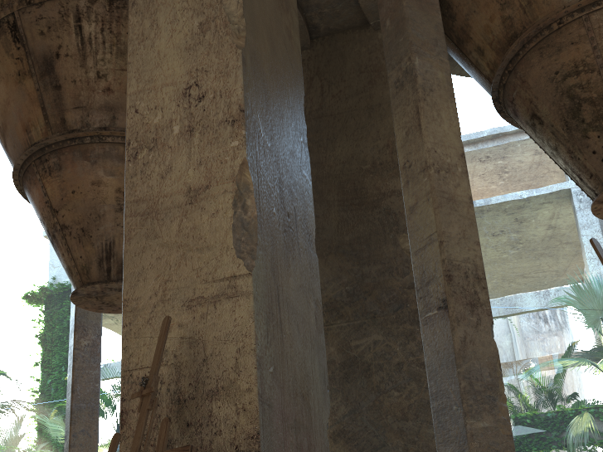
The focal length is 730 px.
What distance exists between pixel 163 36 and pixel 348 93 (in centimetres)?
403

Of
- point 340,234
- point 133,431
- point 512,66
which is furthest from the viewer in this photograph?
point 340,234

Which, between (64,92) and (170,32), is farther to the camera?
(64,92)

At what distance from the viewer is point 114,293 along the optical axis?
6777mm

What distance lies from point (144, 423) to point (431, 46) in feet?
11.5

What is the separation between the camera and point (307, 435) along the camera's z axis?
11.1 feet

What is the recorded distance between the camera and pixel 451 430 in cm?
402

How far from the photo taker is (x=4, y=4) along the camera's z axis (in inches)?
266

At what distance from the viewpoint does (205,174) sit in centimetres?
337

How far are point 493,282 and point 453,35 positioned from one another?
138 feet

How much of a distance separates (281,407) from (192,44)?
72.7 inches

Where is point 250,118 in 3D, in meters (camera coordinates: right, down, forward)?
(-0.24, -0.51, 3.51)

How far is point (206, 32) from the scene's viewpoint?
3710 mm

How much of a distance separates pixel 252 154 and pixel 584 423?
40.1 m

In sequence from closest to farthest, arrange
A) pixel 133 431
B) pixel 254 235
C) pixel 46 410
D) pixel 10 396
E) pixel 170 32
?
pixel 133 431 < pixel 254 235 < pixel 170 32 < pixel 10 396 < pixel 46 410

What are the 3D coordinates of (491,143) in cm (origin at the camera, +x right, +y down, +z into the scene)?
(1171, -501, 4550)

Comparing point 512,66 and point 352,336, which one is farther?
point 352,336

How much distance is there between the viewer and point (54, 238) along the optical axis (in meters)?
6.88

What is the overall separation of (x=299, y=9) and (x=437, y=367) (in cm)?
451

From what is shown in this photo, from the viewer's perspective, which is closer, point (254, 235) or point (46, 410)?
point (254, 235)

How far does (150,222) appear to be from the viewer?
3.36 meters

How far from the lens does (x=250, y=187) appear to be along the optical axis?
3345mm

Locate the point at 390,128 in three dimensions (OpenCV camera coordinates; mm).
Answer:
(876, -949, 7301)
